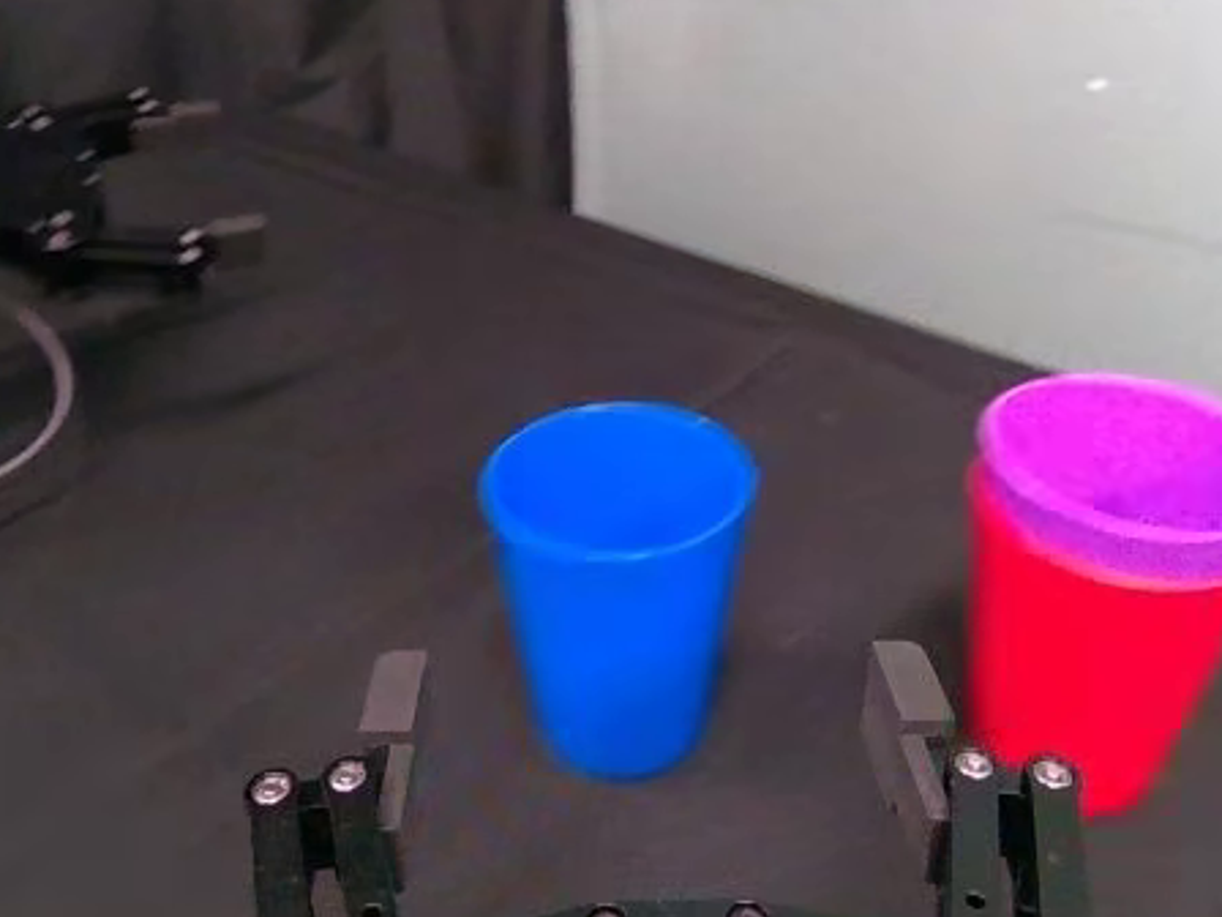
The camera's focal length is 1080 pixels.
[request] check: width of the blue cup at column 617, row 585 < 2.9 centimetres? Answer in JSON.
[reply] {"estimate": false}
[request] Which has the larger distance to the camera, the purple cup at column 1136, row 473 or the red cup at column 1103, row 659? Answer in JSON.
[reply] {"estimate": "purple cup"}
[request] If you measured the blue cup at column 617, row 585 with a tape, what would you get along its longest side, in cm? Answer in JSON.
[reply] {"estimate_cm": 9.8}
